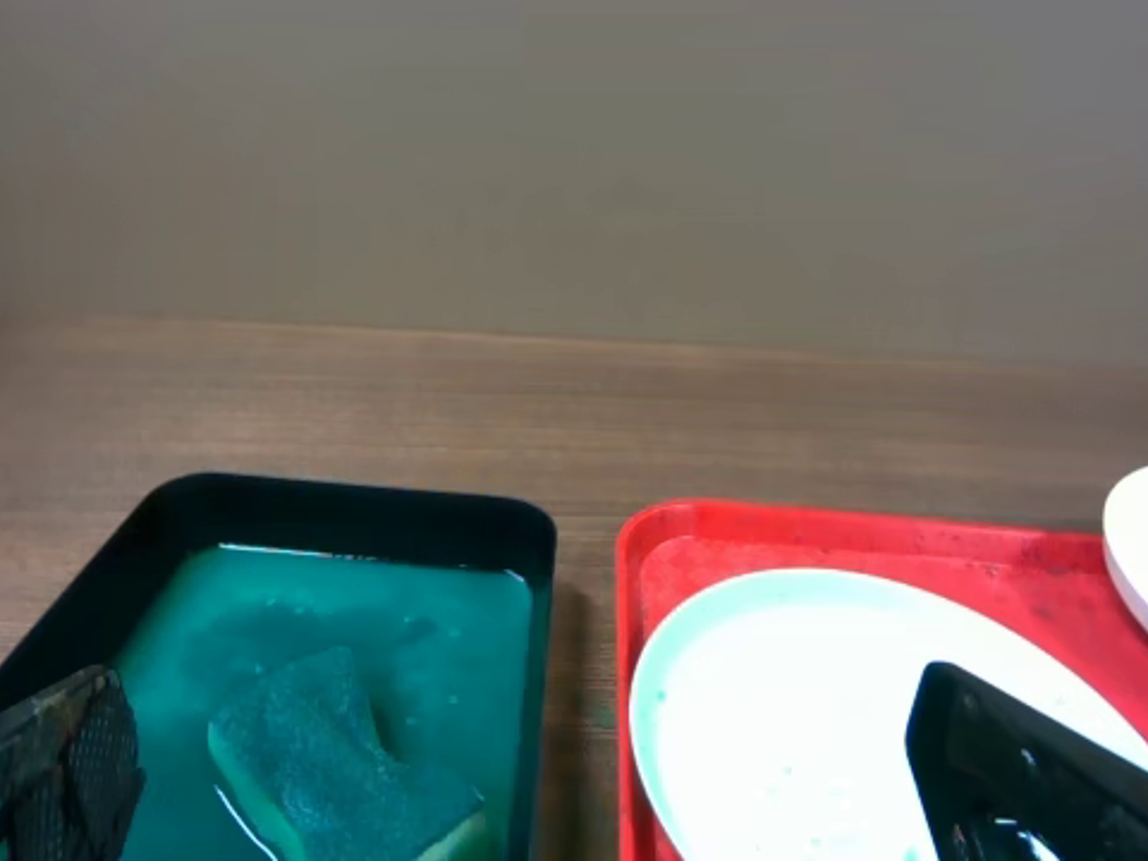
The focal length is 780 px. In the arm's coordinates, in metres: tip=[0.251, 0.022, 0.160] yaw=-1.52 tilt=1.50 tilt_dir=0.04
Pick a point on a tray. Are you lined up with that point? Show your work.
Tray: pixel (1027, 575)
Spot straight below the gripper: below the image
Error right in the image ≈ 0.262 m
Error up in the image ≈ 0.235 m
Image right, in the arm's axes = (cos(yaw), sin(yaw)) = (cos(-1.52), sin(-1.52)) = (0.051, -0.999)
Image up, in the arm's axes = (-sin(yaw), cos(yaw)) = (0.999, 0.051)
Move = error right · image right + error up · image up = 0.262 · (0.051, -0.999) + 0.235 · (0.999, 0.051) = (0.248, -0.250) m
Target = tip + move = (0.251, 0.022) + (0.248, -0.250) = (0.499, -0.228) m
Length of the move = √(0.248² + (-0.250)²) = 0.352 m
Lined up (within 0.02 m)? 0.352 ≥ 0.02, so no
